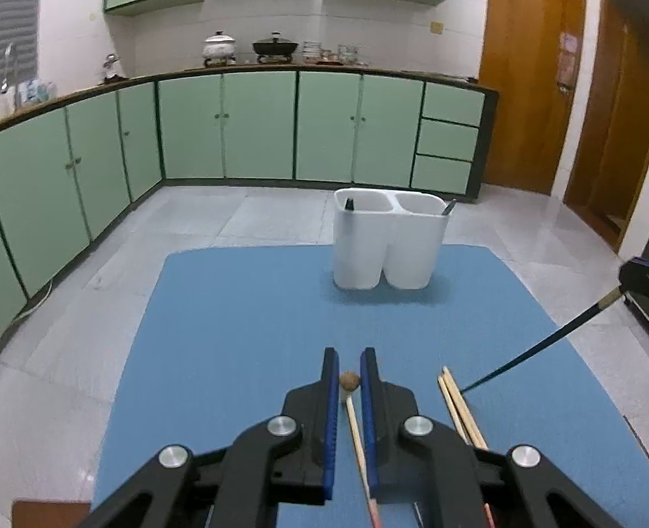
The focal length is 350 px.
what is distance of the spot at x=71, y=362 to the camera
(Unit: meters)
0.90 metres.
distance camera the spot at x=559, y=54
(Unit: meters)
1.90 metres.
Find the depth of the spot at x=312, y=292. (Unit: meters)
0.47 metres.
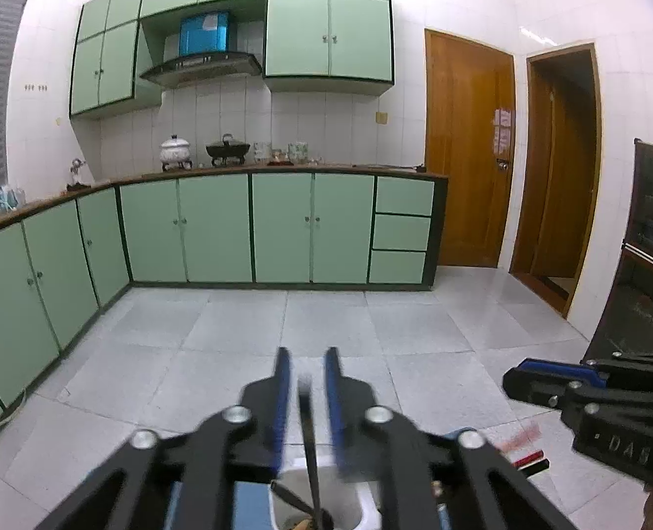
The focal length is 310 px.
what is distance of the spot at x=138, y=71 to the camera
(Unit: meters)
1.48 metres.
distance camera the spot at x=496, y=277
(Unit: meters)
2.36 metres.
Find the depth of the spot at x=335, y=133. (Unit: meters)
2.11 metres.
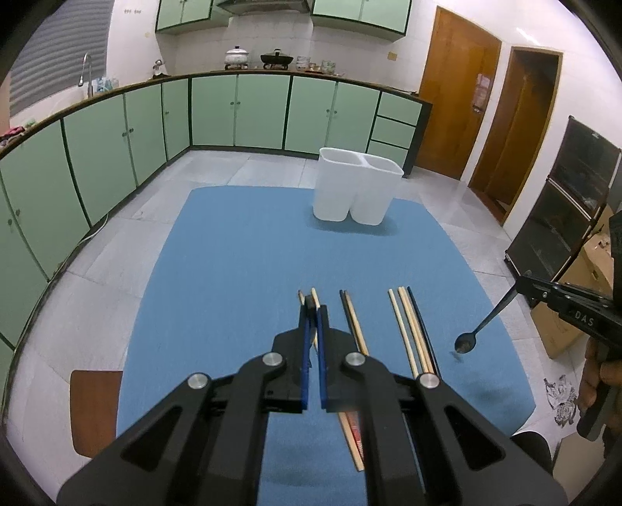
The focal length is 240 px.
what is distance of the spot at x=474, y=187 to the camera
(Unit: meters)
2.41 metres.
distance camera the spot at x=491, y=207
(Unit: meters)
2.06 metres.
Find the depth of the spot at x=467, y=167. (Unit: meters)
2.38 metres.
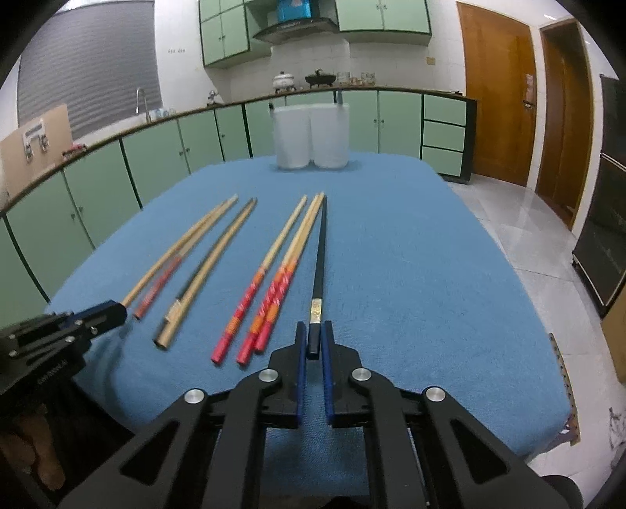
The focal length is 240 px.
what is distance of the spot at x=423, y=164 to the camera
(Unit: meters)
0.43 metres.
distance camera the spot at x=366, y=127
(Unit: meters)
1.74 metres.
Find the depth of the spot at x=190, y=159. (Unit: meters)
1.53 metres.
